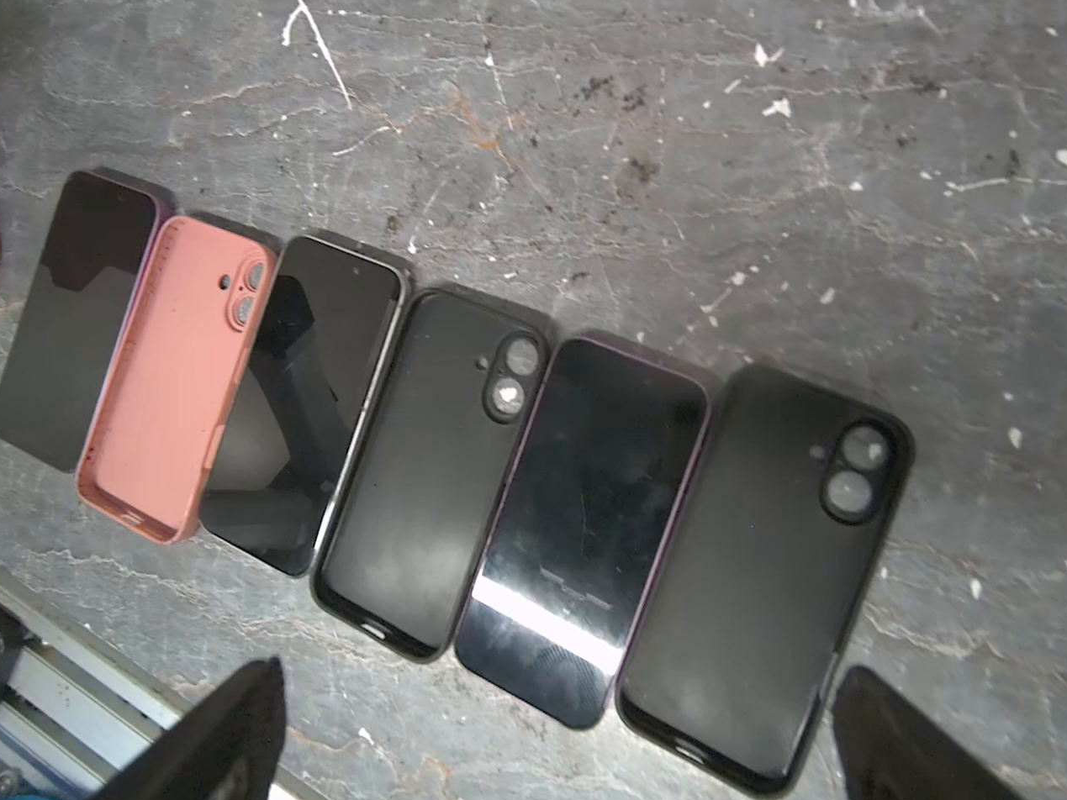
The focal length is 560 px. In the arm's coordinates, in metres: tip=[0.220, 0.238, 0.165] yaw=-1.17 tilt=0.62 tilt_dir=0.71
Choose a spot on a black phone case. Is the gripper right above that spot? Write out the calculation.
Black phone case: pixel (747, 617)
Going straight down, the gripper lands at: (628, 539)
Error right in the picture ≈ 0.048 m
Error up in the picture ≈ -0.028 m
Picture right, in the arm's axes = (cos(yaw), sin(yaw)) = (cos(-1.17), sin(-1.17)) = (0.390, -0.921)
Picture up, in the arm's axes = (-sin(yaw), cos(yaw)) = (0.921, 0.390)
Move = error right · picture right + error up · picture up = 0.048 · (0.390, -0.921) + (-0.028) · (0.921, 0.390) = (-0.007, -0.055) m
Target = tip + move = (0.220, 0.238) + (-0.007, -0.055) = (0.213, 0.183) m
Length of the move = √((-0.007)² + (-0.055)²) = 0.055 m
Lined up (within 0.02 m)? 0.055 ≥ 0.02, so no
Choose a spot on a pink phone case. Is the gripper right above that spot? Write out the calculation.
Pink phone case: pixel (192, 319)
Going straight down, the gripper lands at: (628, 539)
Error right in the picture ≈ -0.226 m
Error up in the picture ≈ 0.099 m
Picture right, in the arm's axes = (cos(yaw), sin(yaw)) = (cos(-1.17), sin(-1.17)) = (0.390, -0.921)
Picture up, in the arm's axes = (-sin(yaw), cos(yaw)) = (0.921, 0.390)
Move = error right · picture right + error up · picture up = -0.226 · (0.390, -0.921) + 0.099 · (0.921, 0.390) = (0.003, 0.247) m
Target = tip + move = (0.220, 0.238) + (0.003, 0.247) = (0.223, 0.485) m
Length of the move = √(0.003² + 0.247²) = 0.247 m
Lined up (within 0.02 m)? 0.247 ≥ 0.02, so no
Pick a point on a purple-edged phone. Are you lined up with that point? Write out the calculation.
Purple-edged phone: pixel (619, 414)
Going straight down, the gripper lands at: (628, 539)
Error right in the picture ≈ -0.003 m
Error up in the picture ≈ 0.049 m
Picture right, in the arm's axes = (cos(yaw), sin(yaw)) = (cos(-1.17), sin(-1.17)) = (0.390, -0.921)
Picture up, in the arm's axes = (-sin(yaw), cos(yaw)) = (0.921, 0.390)
Move = error right · picture right + error up · picture up = -0.003 · (0.390, -0.921) + 0.049 · (0.921, 0.390) = (0.044, 0.022) m
Target = tip + move = (0.220, 0.238) + (0.044, 0.022) = (0.264, 0.260) m
Length of the move = √(0.044² + 0.022²) = 0.049 m
Lined up (within 0.02 m)? 0.049 ≥ 0.02, so no
